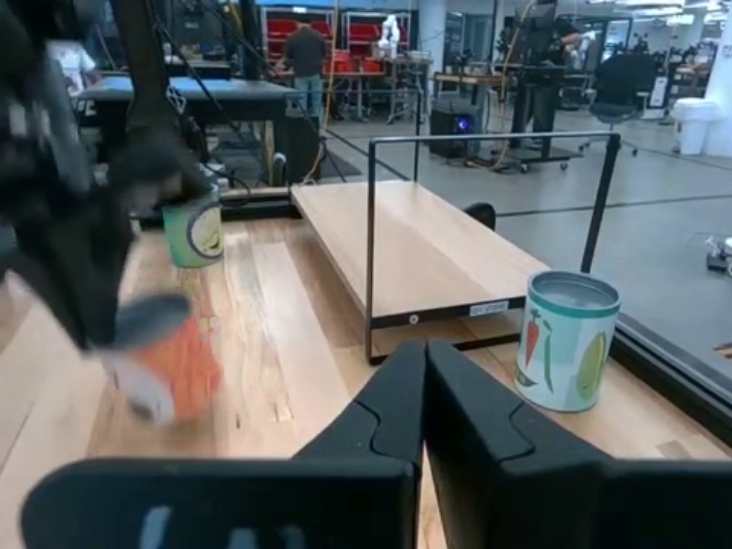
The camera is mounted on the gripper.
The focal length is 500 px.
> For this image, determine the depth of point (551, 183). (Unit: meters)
4.140
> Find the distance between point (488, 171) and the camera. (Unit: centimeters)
451.9
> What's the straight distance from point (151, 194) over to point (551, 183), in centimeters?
425.6
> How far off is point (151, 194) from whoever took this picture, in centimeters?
31.7
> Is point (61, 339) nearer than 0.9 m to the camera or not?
yes
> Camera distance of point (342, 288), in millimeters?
535
